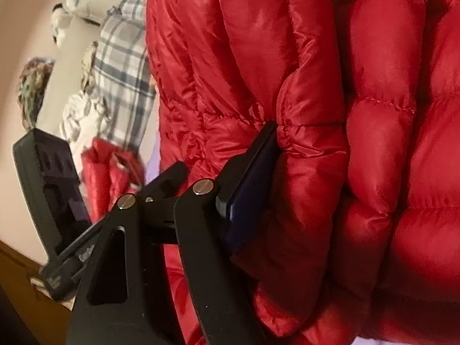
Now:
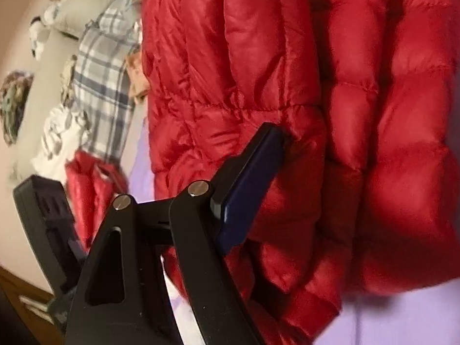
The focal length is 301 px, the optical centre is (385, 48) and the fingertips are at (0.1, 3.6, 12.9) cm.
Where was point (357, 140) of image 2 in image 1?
[385, 176]
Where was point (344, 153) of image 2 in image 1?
[367, 191]
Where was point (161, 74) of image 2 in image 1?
[161, 81]
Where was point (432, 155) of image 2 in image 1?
out of view
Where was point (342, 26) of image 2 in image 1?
[369, 22]
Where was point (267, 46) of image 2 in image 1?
[273, 50]
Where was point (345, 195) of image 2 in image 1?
[366, 244]
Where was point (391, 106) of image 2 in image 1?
[430, 136]
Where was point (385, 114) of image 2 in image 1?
[422, 145]
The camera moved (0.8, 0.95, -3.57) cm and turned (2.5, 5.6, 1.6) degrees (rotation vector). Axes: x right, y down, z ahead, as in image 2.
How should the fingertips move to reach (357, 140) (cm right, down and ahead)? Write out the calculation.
Match in image 1: (385, 176)
Lens distortion: too large to triangulate
Depth by eye: about 11.9 cm
Right of the camera: about -1.1 cm
Down from the camera: about 3.8 cm
Offset = (right, down, depth) - fingertips = (-1.1, 3.8, 11.9) - (0.1, 3.6, 12.9) = (-1.2, 0.2, -1.0) cm
Is that point where the fingertips would close? yes
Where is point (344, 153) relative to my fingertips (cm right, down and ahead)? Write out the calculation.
Match in image 1: (367, 191)
Lens distortion: too large to triangulate
Depth by eye: about 11.8 cm
Right of the camera: about -1.7 cm
Down from the camera: about 4.3 cm
Offset = (right, down, depth) - fingertips = (-1.7, 4.3, 11.8) - (0.1, 3.6, 12.9) = (-1.8, 0.7, -1.1) cm
Is that point where the fingertips would close? yes
